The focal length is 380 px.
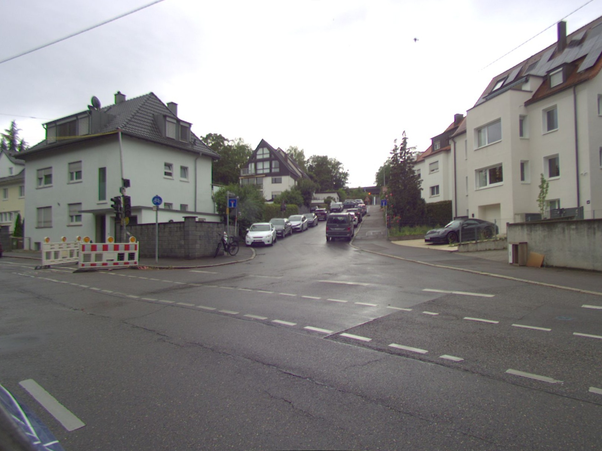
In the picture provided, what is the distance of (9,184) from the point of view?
4479 centimetres

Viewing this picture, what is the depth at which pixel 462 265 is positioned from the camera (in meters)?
13.2

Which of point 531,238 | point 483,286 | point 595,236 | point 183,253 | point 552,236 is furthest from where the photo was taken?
point 183,253

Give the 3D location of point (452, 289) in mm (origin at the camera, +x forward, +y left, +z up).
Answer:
(8262, -3388, -1400)

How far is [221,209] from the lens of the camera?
27133 millimetres

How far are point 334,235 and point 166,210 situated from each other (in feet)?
40.7

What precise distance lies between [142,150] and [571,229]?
24860 mm

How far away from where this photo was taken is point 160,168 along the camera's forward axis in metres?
27.4

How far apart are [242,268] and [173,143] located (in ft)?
54.4

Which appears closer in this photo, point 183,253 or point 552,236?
point 552,236

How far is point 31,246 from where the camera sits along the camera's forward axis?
1207 inches

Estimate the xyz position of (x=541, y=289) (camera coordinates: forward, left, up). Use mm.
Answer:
(7927, -5242, -1357)

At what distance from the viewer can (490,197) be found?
1032 inches

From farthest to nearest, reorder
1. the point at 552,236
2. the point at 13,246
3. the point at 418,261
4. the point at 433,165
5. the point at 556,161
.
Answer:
the point at 433,165 > the point at 13,246 > the point at 556,161 > the point at 418,261 > the point at 552,236

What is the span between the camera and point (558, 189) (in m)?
22.5

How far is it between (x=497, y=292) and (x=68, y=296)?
985 centimetres

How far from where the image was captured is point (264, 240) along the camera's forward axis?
2437 cm

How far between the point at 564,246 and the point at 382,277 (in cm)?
601

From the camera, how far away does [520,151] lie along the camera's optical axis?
24.4m

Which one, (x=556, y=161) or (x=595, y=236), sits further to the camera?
(x=556, y=161)

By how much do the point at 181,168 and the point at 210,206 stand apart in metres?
3.61

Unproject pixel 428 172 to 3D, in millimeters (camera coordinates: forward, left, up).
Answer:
(45802, -15835, 6416)

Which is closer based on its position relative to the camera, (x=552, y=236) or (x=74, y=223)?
(x=552, y=236)
